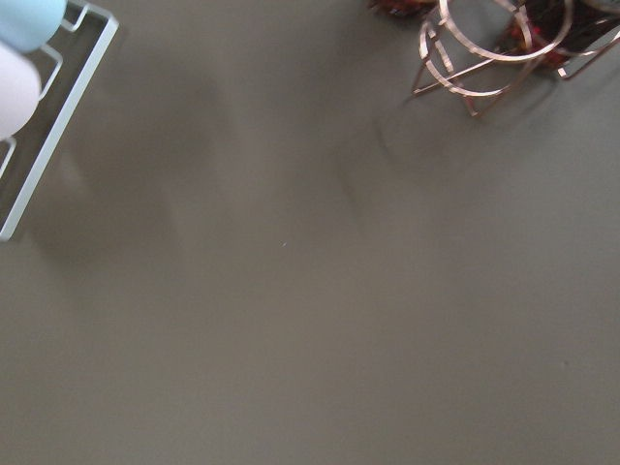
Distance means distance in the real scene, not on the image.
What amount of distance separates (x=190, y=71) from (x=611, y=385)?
1.524 feet

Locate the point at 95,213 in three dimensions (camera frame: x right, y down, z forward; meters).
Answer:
(-0.188, -0.019, 0.395)

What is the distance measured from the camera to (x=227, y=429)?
1.233 feet

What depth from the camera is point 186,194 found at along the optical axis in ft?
1.306

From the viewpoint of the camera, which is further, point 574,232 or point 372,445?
point 574,232

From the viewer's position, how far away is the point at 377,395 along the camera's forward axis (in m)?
0.381

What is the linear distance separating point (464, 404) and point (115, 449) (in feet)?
0.964

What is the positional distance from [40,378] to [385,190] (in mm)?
336

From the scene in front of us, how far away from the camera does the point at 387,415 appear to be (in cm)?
37.9

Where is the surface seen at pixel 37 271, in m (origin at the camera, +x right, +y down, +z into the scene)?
(-0.236, 0.032, 0.388)

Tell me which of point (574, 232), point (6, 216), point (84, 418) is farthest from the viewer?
point (574, 232)

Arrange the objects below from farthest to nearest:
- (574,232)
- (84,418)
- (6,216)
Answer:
(574,232), (84,418), (6,216)

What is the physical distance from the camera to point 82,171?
399 mm

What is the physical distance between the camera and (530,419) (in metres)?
0.381

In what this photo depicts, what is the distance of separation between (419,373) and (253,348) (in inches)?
5.64

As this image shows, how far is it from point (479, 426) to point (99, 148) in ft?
1.338

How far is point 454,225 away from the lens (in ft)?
1.313

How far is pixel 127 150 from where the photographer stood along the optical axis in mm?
402

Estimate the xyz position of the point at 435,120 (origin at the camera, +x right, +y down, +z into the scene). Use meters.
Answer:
(0.114, -0.104, 0.410)

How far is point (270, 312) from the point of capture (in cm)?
38.7

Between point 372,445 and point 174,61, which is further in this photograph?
point 174,61

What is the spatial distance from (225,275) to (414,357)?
0.580 ft

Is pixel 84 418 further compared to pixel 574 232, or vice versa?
pixel 574 232
